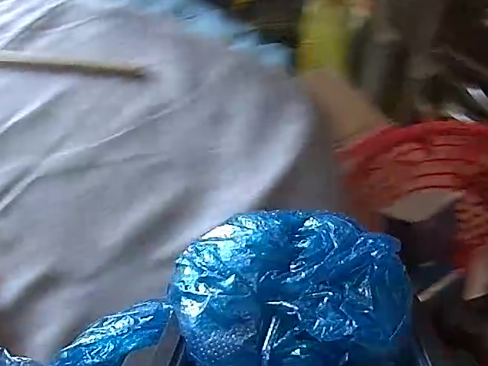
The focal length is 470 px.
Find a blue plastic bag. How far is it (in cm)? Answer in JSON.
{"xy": [292, 306], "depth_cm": 9.6}
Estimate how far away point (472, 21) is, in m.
0.70
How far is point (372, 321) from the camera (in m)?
0.09
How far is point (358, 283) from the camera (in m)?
0.10
